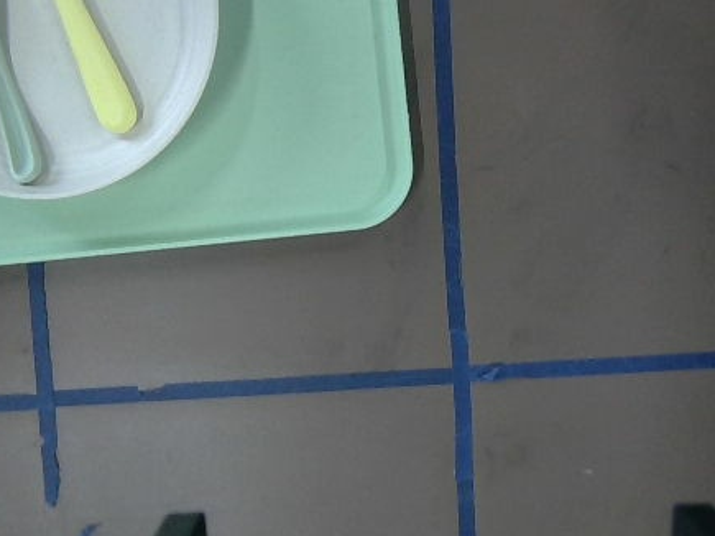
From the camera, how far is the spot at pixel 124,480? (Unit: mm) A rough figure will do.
462 millimeters

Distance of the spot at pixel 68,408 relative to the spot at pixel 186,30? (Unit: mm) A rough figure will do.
232 millimeters

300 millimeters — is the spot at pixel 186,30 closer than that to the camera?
no

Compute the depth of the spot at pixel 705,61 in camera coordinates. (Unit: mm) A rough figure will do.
433 millimeters

